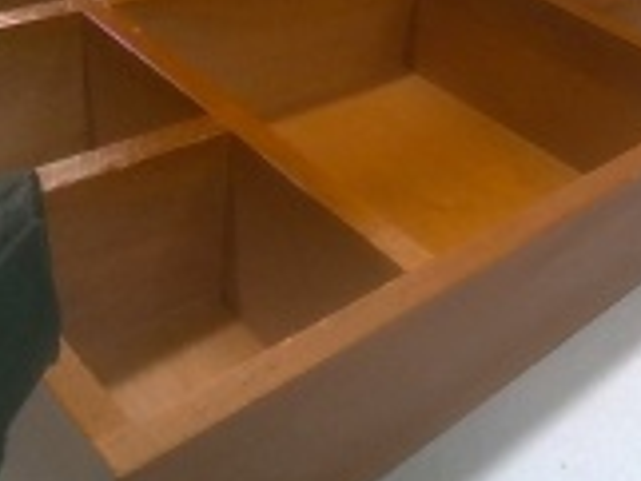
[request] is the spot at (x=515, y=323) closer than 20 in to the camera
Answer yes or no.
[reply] Yes.
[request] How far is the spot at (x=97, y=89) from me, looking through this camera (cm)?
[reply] 22.4 cm.
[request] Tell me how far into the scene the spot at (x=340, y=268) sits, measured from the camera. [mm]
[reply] 169 mm.
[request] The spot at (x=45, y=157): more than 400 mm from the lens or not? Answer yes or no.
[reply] No.
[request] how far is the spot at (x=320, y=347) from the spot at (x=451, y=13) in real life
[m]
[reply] 0.185 m.
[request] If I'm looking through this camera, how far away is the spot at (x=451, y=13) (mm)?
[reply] 290 mm.
